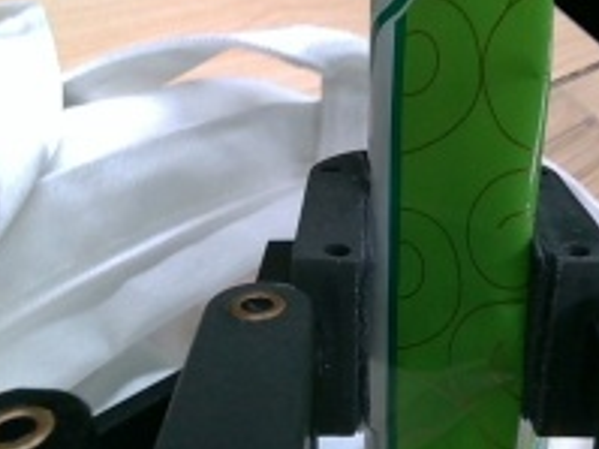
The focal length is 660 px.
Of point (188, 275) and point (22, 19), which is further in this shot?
point (22, 19)

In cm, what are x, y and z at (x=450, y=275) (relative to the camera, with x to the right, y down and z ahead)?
(2.0, 0.7, 8.6)

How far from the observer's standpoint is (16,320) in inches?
7.01

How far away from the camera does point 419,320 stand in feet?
0.290

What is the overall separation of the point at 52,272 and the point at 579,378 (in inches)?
5.61

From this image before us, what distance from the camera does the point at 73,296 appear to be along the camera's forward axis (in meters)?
0.189

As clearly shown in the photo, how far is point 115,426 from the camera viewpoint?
0.237 ft

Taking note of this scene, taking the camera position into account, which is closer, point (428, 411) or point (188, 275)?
point (428, 411)

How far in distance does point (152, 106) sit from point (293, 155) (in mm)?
47

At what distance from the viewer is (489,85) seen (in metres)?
0.080

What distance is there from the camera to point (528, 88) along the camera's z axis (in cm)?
7.9

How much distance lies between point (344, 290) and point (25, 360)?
127 mm

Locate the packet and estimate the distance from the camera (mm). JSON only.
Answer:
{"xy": [465, 212], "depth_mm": 84}

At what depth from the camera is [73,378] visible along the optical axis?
19.2 centimetres

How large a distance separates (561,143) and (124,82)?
32.2 cm

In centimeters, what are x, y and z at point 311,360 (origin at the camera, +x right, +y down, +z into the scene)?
(0.1, 1.4, 6.9)

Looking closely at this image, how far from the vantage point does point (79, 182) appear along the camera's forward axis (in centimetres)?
18.2

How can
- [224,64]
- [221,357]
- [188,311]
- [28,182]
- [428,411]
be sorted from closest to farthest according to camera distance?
1. [221,357]
2. [428,411]
3. [28,182]
4. [188,311]
5. [224,64]
